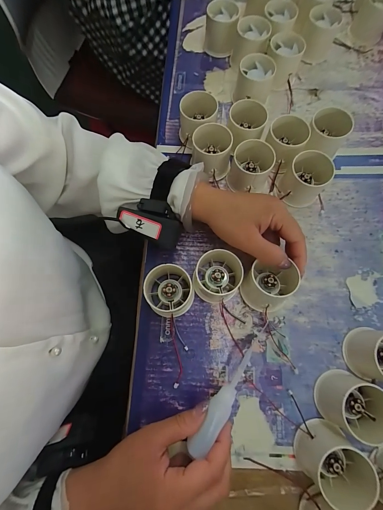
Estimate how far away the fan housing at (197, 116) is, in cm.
33.8
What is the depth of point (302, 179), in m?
0.291
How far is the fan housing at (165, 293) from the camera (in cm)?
27.7
